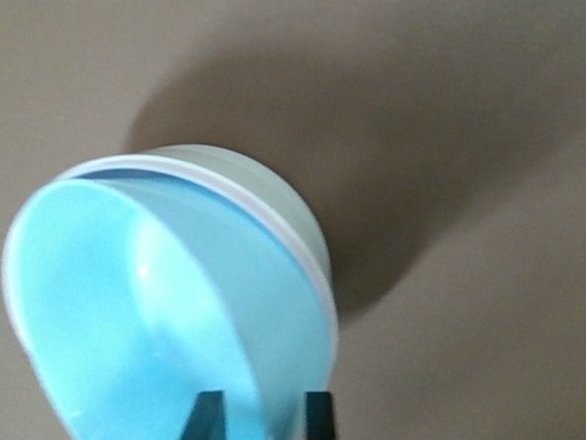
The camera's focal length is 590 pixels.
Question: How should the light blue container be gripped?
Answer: Pinch its thin rim gently so the wall doesn't bend.

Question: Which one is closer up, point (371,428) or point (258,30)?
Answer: point (258,30)

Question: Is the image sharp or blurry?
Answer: Somewhat blurry

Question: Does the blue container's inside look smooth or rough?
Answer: It looks smooth and slightly shiny.

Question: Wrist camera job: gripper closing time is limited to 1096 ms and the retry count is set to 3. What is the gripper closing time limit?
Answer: The gripper closing time limit is 1096 ms.

